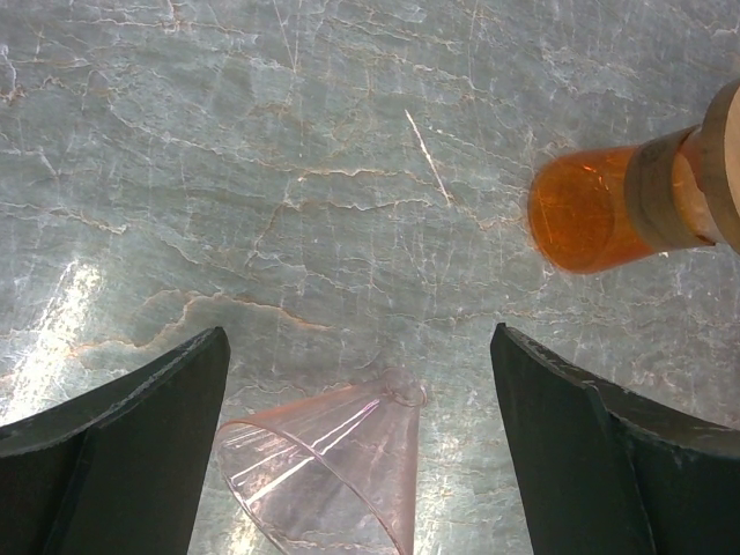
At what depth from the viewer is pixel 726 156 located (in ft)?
0.750

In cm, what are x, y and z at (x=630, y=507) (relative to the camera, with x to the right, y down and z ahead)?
(3.8, 3.4, 7.3)

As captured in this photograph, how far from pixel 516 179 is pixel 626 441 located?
30.5cm

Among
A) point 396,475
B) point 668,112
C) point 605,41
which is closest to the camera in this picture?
point 396,475

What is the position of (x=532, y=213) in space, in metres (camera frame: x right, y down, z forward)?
(0.116, -0.046, 0.357)

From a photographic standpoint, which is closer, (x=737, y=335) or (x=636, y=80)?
(x=636, y=80)

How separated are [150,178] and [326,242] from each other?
102mm

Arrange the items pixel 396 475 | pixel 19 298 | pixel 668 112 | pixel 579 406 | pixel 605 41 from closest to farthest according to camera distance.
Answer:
1. pixel 579 406
2. pixel 19 298
3. pixel 396 475
4. pixel 605 41
5. pixel 668 112

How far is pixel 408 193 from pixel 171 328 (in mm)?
164

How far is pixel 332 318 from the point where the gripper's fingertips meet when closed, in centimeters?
15.0

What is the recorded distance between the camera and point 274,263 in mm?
286

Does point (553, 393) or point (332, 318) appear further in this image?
point (332, 318)

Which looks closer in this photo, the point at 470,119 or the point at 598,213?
the point at 598,213

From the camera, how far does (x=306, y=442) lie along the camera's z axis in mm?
286

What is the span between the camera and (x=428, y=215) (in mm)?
328

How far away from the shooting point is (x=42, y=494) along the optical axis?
0.062m

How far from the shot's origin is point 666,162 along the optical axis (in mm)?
267

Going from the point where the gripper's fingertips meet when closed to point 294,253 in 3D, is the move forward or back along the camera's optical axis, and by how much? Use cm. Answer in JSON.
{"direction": "forward", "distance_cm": 14.2}

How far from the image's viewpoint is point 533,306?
0.358m

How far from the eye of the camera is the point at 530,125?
366mm

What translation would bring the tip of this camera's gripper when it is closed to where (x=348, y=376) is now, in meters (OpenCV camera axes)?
(-0.010, 0.040, 0.151)

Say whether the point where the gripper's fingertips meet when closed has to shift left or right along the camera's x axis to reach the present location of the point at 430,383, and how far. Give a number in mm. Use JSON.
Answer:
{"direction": "right", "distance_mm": 42}

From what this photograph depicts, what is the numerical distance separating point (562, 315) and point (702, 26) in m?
0.314

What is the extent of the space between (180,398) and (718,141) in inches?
9.98

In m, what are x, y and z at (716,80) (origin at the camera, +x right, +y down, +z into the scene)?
(0.317, -0.181, 0.456)

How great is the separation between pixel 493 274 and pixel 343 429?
14.5cm

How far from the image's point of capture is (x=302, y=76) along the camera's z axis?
29.9 cm
